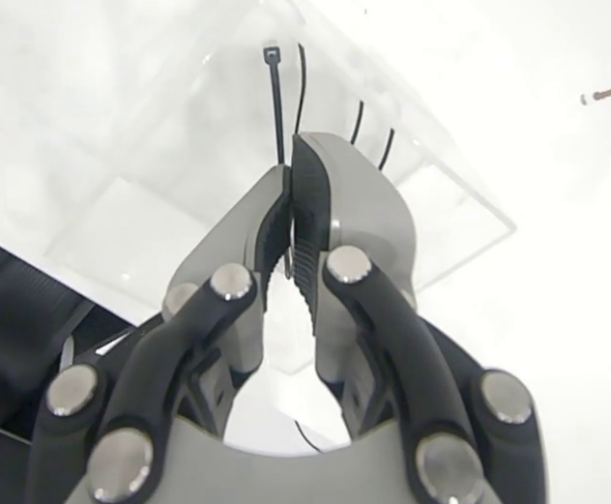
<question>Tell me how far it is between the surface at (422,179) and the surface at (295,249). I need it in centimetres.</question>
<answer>~6.7 centimetres</answer>
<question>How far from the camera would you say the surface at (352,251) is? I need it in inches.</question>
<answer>I'd estimate 3.6 inches.</answer>
